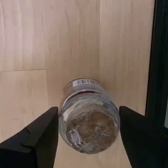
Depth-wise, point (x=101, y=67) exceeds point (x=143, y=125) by 6.6 cm.
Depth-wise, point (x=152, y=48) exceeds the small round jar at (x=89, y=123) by 5.3 cm.
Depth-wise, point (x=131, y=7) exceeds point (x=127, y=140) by 4.5 cm.
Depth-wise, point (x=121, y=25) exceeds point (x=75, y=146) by 4.6 cm.
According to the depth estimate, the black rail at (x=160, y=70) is 14.6 cm from the camera.
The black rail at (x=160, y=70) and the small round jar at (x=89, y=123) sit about 9.1 cm from each other.
